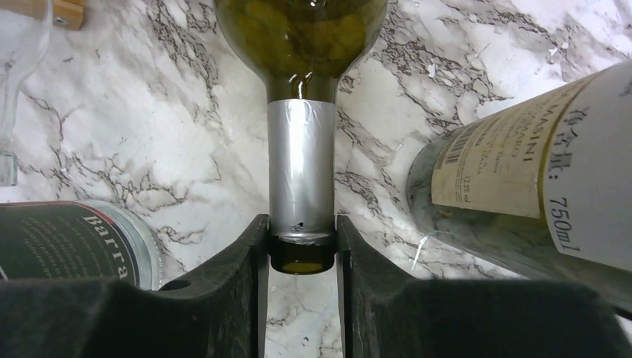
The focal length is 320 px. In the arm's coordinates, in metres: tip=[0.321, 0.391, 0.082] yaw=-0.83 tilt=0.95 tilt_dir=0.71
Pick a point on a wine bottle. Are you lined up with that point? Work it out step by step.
Wine bottle: pixel (538, 225)
Where the gripper would land if it went straight down: (306, 222)
Error right in the picture ~ 0.069 m
Error up in the picture ~ 0.001 m
Picture right, in the arm's axes = (cos(yaw), sin(yaw)) = (cos(-0.83), sin(-0.83)) = (0.675, -0.738)
Picture up, in the arm's axes = (-sin(yaw), cos(yaw)) = (0.738, 0.675)
Move = error right * picture right + error up * picture up = 0.069 * (0.675, -0.738) + 0.001 * (0.738, 0.675) = (0.047, -0.050) m
Goal = tip + move = (0.321, 0.391) + (0.047, -0.050) = (0.368, 0.341) m
Distance to move = sqrt(0.047**2 + (-0.050)**2) = 0.069 m
Lined up (within 0.02 m)? 0.069 >= 0.02, so no
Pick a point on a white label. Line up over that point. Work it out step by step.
White label: pixel (586, 173)
Where the gripper would land if it went straight down: (306, 222)
Error right in the picture ~ 0.066 m
Error up in the picture ~ 0.014 m
Picture right, in the arm's axes = (cos(yaw), sin(yaw)) = (cos(-0.83), sin(-0.83)) = (0.675, -0.738)
Picture up, in the arm's axes = (-sin(yaw), cos(yaw)) = (0.738, 0.675)
Move = error right * picture right + error up * picture up = 0.066 * (0.675, -0.738) + 0.014 * (0.738, 0.675) = (0.055, -0.039) m
Goal = tip + move = (0.321, 0.391) + (0.055, -0.039) = (0.376, 0.352) m
Distance to move = sqrt(0.055**2 + (-0.039)**2) = 0.067 m
Lined up before moving (within 0.02 m)? 0.067 >= 0.02, so no
